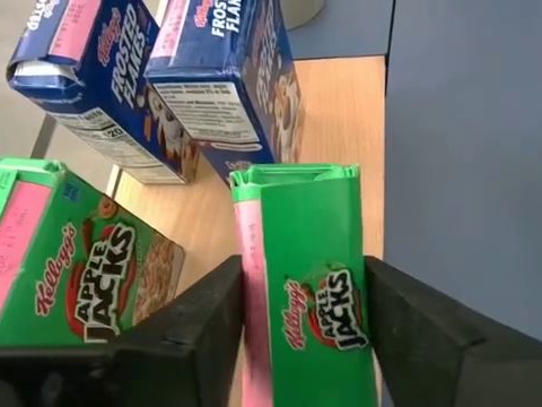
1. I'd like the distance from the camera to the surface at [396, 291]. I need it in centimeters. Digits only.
8.0
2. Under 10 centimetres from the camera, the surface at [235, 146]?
No
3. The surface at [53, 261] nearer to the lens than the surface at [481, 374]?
No
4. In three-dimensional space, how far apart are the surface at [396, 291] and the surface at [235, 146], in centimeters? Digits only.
12.5
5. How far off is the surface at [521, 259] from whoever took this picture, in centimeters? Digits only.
24.0
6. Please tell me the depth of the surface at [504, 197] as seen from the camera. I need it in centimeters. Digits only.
25.7
